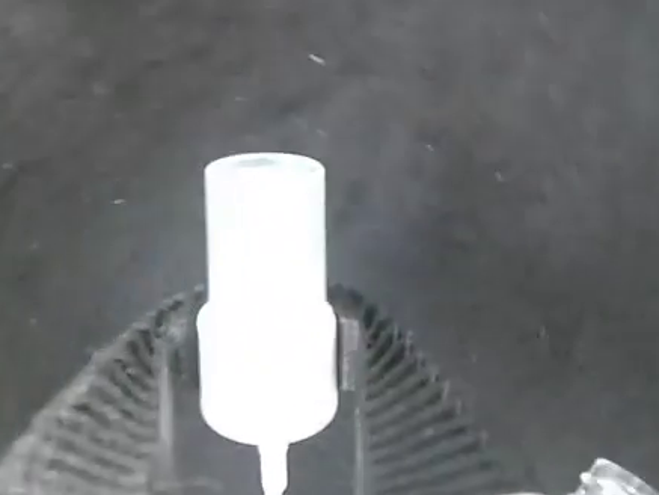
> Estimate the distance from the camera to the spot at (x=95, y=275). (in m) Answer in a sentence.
In camera coordinates, the spot at (x=95, y=275) has a depth of 0.168 metres.
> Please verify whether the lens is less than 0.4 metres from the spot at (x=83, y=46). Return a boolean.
true
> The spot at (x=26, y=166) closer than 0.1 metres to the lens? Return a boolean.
false
